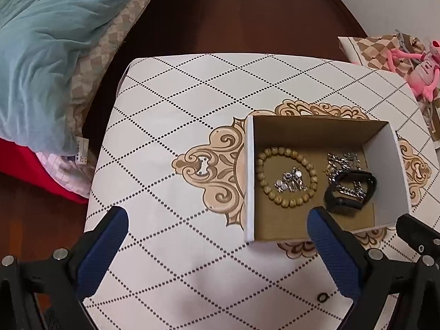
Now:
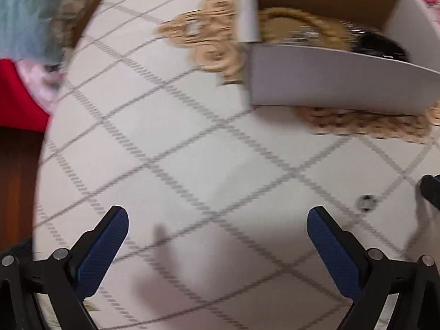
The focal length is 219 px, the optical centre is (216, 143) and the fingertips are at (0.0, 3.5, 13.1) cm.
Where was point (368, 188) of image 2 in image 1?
[324, 288]
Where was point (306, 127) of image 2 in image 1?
[284, 254]
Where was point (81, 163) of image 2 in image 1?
[123, 271]
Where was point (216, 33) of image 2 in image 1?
[222, 174]
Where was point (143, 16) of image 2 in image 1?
[159, 141]
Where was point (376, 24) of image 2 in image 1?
[357, 146]
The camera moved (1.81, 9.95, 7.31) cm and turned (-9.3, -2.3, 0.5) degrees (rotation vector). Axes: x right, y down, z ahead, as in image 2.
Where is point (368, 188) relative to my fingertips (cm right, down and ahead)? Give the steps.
In image 1: (324, 288)
Lens distortion: too large to triangulate
Estimated depth ~ 13.6 cm
Right of the camera ~ 11.7 cm
Down from the camera ~ 3.4 cm
From the fingertips = (right, down, depth) - fingertips = (11.7, 3.4, 13.6) - (0.0, 3.5, 13.1) = (11.7, -0.1, 0.5) cm
Is that point where the fingertips would close? no
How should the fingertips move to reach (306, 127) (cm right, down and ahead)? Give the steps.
In image 1: (284, 254)
Lens distortion: too large to triangulate
Estimated depth ~ 15.5 cm
Right of the camera ~ 6.8 cm
Down from the camera ~ -1.2 cm
From the fingertips = (right, down, depth) - fingertips = (6.8, -1.2, 15.5) - (0.0, 3.5, 13.1) = (6.8, -4.7, 2.4) cm
Is that point where the fingertips would close? no
